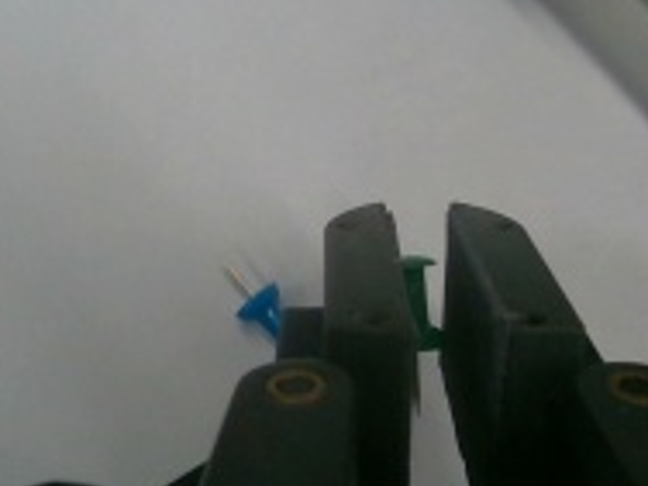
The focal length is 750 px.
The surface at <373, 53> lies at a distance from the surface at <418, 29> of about 1.0 cm.
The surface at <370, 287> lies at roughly 8.3 cm from the camera.
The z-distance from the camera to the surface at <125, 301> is 14.0 cm.
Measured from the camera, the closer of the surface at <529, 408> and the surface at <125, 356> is the surface at <529, 408>.
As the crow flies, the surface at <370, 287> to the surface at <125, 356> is 7.1 cm.
